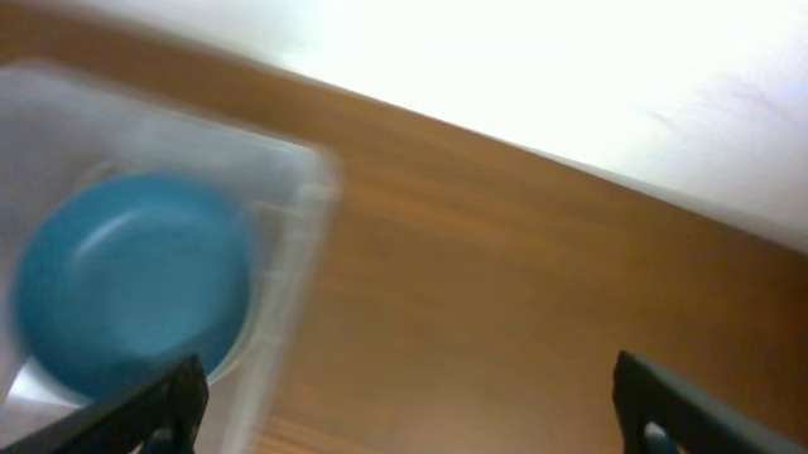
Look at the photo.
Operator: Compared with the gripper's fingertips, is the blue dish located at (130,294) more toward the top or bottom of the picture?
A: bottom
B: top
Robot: B
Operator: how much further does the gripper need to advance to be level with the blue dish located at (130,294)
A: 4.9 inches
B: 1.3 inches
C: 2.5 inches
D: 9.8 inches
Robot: D
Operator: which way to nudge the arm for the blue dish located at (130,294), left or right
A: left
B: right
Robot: A
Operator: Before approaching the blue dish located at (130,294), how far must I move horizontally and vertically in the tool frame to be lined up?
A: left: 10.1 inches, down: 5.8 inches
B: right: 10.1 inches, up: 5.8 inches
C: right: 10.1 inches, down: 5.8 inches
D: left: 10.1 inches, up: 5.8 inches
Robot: A
